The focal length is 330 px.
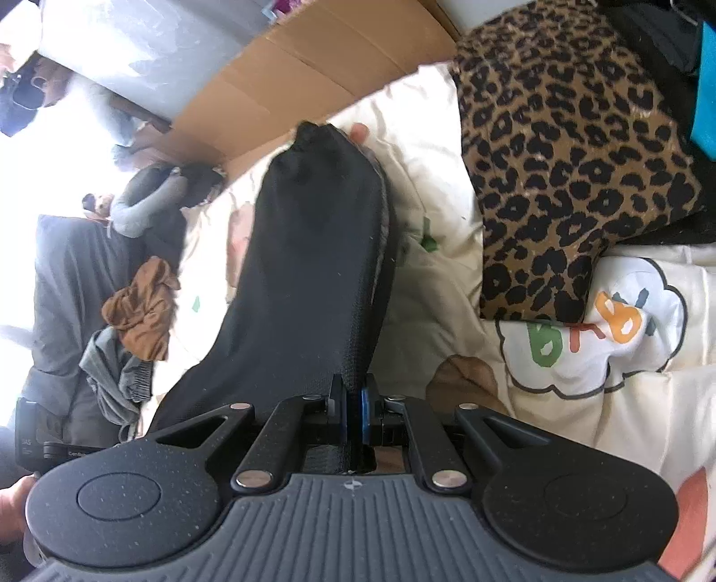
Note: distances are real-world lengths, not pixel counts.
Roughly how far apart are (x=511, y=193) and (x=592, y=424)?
194 millimetres

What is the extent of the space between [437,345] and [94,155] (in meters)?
1.154

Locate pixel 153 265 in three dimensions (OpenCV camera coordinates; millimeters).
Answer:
(-536, -103, 767)

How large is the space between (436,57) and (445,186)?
0.237 meters

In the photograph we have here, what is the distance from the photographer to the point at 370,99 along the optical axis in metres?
0.470

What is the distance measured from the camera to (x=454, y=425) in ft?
0.261

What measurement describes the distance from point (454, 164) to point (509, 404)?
0.830 feet

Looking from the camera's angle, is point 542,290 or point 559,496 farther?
point 542,290

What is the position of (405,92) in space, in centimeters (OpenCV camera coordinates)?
(7.1, -30.1, 40.1)

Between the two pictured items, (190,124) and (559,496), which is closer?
(559,496)

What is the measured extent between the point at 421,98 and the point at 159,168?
90.1 cm

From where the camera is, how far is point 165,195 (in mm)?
799

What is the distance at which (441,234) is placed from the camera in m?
0.325

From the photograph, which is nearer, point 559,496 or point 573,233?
point 559,496

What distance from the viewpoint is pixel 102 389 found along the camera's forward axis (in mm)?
707

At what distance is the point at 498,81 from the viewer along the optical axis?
0.762 feet

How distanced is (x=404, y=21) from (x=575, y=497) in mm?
497

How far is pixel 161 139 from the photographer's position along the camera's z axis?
77.1cm

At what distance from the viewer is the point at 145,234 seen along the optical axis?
810 millimetres

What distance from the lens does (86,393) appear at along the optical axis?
0.747 meters

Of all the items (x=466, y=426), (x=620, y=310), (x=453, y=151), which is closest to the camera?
(x=466, y=426)

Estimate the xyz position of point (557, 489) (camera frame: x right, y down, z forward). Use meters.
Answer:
(0.039, 0.036, 0.048)

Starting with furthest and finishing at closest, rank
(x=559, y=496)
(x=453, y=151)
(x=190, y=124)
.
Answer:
(x=190, y=124), (x=453, y=151), (x=559, y=496)
